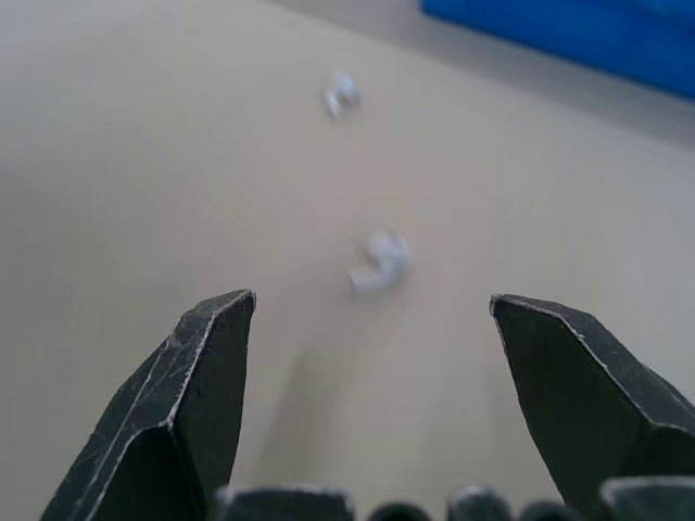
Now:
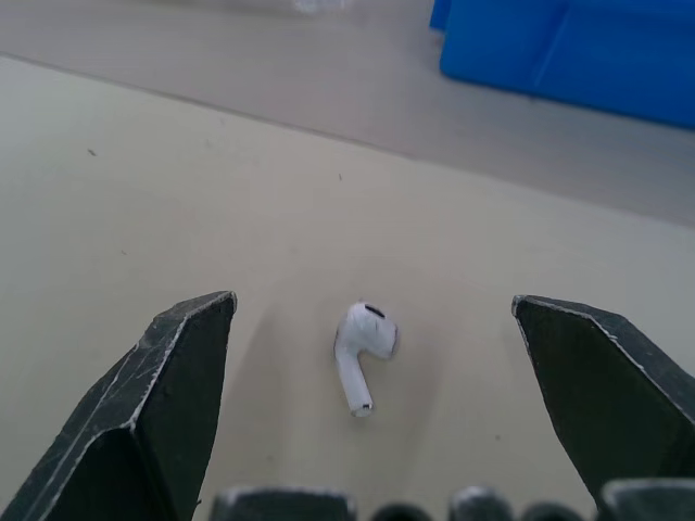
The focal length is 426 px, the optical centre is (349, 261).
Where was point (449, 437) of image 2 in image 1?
[378, 110]
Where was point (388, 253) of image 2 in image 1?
[366, 56]
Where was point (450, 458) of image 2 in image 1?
[377, 115]
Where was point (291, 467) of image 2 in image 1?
[304, 104]
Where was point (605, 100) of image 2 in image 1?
[524, 17]
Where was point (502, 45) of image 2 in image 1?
out of view
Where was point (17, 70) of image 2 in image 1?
out of view
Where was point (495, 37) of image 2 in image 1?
out of view
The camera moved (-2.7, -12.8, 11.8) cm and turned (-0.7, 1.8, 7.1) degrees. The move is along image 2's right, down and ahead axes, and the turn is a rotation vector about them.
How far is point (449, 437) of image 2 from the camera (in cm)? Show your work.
Match in image 1: (378, 110)
Lens distortion: small
With the camera's turn undone = (378, 110) rotated by (0.7, -1.8, -7.1) degrees = (345, 103)
Shift in y = 103 − 437 = -334 px
Pixels from centre = 103 − 261 = -158 px
Depth = (focal length × move down − pixels from centre × move ahead) ÷ shift = (426 × (-12.8) − (-158) × 11.8) ÷ (-334) = (-5452.8 − (-1864.4)) ÷ (-334) = -3588.4 ÷ (-334) = 10.7 cm
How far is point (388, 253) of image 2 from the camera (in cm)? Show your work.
Match in image 1: (366, 56)
Lens distortion: small
With the camera's turn undone = (366, 56) rotated by (0.7, -1.8, -7.1) degrees = (327, 50)
Shift in y = 50 − 253 = -203 px
Pixels from centre = 50 − 261 = -211 px
Depth = (focal length × move down − pixels from centre × move ahead) ÷ shift = (426 × (-12.8) − (-211) × 11.8) ÷ (-203) = (-5452.8 − (-2489.8)) ÷ (-203) = -2963 ÷ (-203) = 14.6 cm
